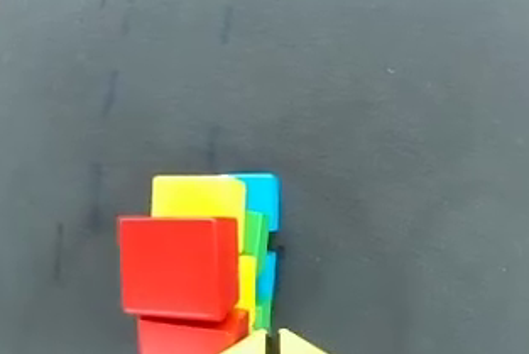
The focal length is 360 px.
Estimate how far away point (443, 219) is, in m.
0.202
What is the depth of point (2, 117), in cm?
24.7
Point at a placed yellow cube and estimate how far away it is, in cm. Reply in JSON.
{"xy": [178, 195], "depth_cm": 13.4}
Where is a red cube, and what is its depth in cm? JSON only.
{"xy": [178, 259], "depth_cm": 10.3}
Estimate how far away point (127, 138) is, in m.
0.229
